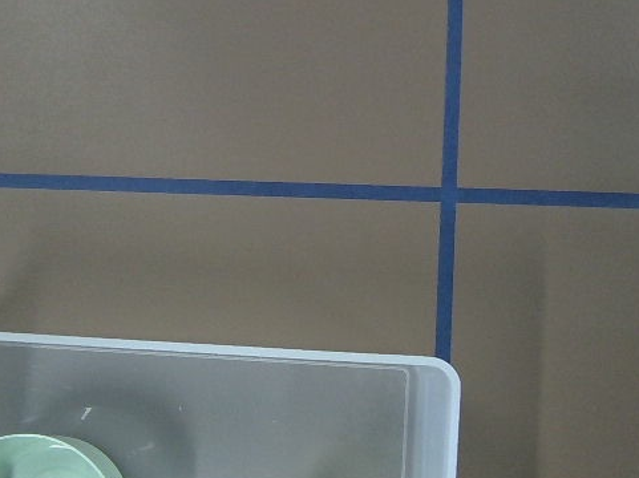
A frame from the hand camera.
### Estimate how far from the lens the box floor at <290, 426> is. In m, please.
0.394 m

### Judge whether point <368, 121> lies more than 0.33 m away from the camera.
yes

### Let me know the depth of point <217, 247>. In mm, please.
410 mm

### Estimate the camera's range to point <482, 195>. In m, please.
0.402 m

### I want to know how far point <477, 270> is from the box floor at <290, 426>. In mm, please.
157 mm

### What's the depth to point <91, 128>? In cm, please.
42.4 cm

